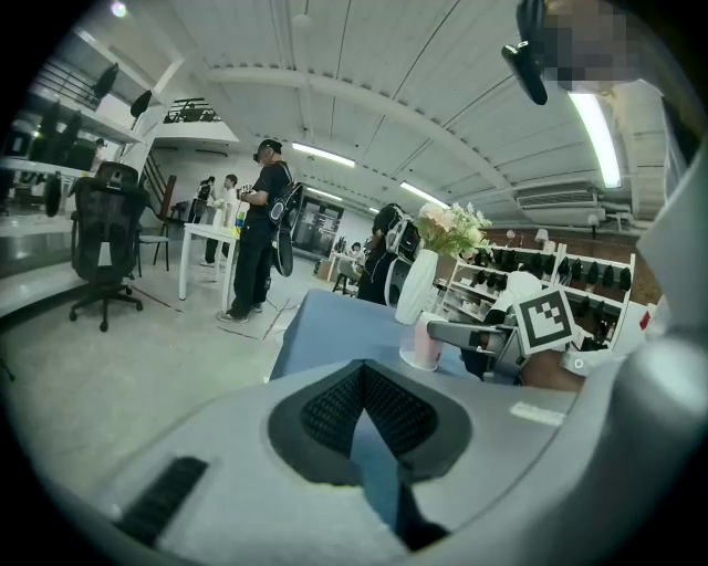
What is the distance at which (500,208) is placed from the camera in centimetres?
280.0

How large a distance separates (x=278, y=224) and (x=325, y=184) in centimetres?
436.2

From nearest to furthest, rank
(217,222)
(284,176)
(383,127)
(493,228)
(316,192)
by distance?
(284,176)
(217,222)
(383,127)
(493,228)
(316,192)

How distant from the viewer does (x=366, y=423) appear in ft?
0.419

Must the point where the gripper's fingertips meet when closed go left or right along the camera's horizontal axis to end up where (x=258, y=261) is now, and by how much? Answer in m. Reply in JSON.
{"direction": "left", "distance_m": 0.924}

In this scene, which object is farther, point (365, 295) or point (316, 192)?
point (316, 192)

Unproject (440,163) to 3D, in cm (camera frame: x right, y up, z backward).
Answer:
(141.7, 203.8, -240.4)

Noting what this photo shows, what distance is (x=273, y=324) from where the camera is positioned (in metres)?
1.553

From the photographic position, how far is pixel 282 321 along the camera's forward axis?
166.9 centimetres

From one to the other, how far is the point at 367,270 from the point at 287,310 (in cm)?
117.4

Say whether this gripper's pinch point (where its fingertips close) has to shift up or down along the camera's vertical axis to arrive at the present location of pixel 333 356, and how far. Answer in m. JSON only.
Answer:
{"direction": "down", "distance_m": 0.054}

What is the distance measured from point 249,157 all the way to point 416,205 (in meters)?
4.886

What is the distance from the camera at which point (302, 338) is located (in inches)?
9.18

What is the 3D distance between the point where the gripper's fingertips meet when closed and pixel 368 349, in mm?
166

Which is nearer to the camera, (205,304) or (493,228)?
(205,304)

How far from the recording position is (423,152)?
2.300 meters

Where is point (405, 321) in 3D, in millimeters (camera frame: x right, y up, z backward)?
(126, -115, -442)

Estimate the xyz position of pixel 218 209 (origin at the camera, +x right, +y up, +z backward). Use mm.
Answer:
(-1578, 785, -1462)

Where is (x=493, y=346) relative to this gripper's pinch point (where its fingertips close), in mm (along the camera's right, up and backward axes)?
(155, -29, -53)

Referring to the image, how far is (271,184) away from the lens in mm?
1158

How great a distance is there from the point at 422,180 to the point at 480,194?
1265 mm

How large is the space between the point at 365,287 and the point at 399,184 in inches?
133.91

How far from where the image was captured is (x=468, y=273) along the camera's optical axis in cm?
328.6

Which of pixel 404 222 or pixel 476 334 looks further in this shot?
pixel 404 222

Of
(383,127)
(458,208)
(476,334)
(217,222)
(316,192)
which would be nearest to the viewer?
(476,334)

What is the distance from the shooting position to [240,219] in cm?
143.2

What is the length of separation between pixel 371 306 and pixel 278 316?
1.570m
